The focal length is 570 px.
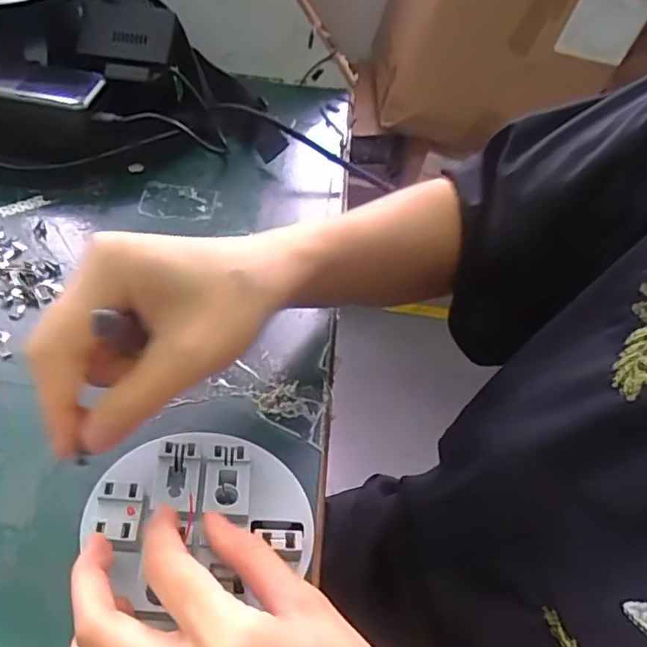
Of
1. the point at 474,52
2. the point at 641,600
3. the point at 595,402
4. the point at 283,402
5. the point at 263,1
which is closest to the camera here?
the point at 641,600

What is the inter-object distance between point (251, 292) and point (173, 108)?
0.330m

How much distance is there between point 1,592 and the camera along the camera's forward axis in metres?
0.217

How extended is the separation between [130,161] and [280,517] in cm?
32.5

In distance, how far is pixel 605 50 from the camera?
1.378 metres

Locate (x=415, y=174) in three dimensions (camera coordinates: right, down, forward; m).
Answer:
(0.202, -0.336, 1.512)

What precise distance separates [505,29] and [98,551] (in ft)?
4.508

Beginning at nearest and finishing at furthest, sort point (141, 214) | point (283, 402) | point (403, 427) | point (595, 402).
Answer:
point (595, 402) → point (283, 402) → point (141, 214) → point (403, 427)

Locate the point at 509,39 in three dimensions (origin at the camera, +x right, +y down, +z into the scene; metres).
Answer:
(0.351, -0.543, 1.339)

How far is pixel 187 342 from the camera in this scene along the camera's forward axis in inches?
8.39

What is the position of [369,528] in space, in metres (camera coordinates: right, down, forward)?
(0.031, 0.149, 0.397)

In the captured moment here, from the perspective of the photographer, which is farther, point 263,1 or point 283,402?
point 263,1

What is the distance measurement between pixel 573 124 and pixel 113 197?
0.306 m

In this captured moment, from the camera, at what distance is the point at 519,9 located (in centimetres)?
130.5

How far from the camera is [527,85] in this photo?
139.2 centimetres

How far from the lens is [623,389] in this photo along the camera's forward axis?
22.5 centimetres

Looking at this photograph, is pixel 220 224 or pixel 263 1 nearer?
pixel 220 224

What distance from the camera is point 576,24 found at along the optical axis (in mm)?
1340

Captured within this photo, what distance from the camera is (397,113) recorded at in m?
1.443

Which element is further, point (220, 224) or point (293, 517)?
point (220, 224)

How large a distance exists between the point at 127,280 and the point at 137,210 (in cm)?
24.6

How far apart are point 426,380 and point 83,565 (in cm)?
142.7

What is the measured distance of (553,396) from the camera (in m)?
0.258
